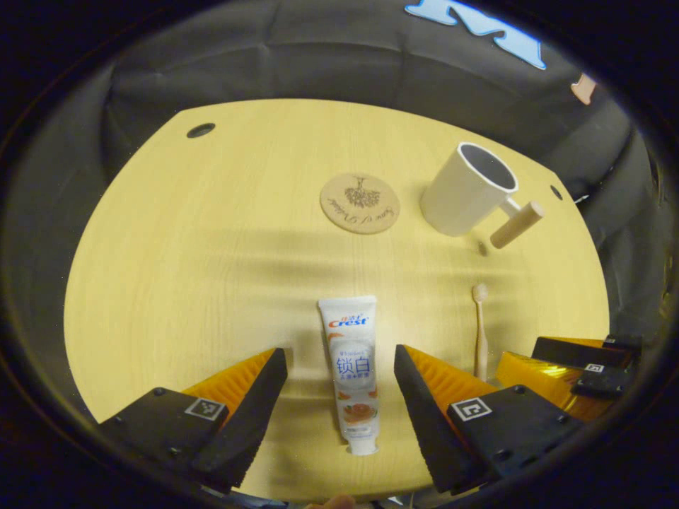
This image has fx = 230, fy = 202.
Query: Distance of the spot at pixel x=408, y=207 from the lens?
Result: 22.8 cm.
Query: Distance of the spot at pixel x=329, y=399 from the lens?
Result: 14.8 cm.
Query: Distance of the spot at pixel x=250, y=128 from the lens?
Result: 26.7 cm.
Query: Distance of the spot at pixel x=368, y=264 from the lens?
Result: 20.0 cm.
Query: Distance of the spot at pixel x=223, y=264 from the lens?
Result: 18.3 cm.
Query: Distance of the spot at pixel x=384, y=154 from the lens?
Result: 26.5 cm.
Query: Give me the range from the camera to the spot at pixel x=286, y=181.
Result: 22.4 cm.
